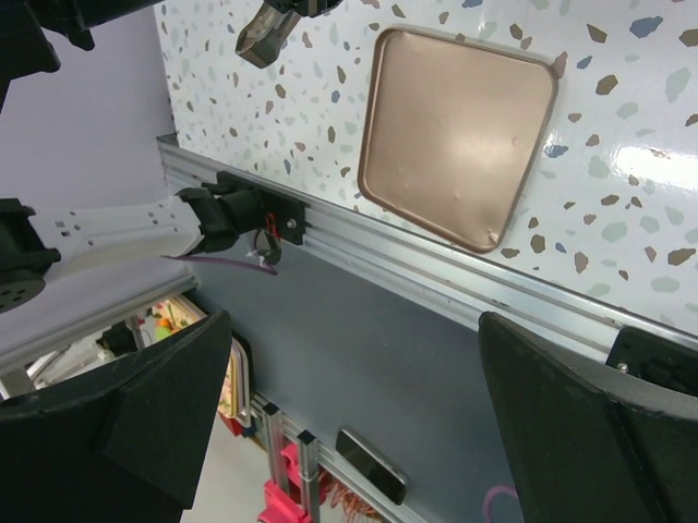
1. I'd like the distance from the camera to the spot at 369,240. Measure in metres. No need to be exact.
0.55 metres.
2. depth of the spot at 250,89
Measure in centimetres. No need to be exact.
59 centimetres.
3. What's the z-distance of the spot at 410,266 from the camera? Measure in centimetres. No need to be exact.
52 centimetres.
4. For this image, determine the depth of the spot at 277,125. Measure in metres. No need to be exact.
0.58 metres.
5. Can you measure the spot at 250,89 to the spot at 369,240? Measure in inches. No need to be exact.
11 inches.
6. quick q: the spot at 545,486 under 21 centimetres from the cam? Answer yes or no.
Yes.
